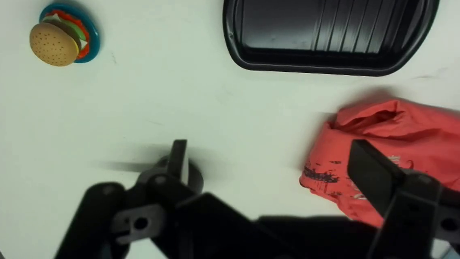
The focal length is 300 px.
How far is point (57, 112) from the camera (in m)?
0.576
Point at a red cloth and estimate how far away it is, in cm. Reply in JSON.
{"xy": [424, 145], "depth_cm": 45.5}
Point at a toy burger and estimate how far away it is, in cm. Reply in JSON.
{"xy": [55, 43], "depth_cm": 41.7}
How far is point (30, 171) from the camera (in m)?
0.688
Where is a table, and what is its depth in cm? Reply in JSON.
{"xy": [150, 100], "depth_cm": 53.0}
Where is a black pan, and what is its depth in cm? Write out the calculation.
Position in the image: (329, 15)
Edge pixels: (222, 20), (432, 20)
Apparent size = 432 - 222 = 210 px
Actual size: about 26.2 cm
Depth = focal length * actual size / apparent size = 300 * 26.2 / 210 = 37.4 cm
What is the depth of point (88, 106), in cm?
55.8
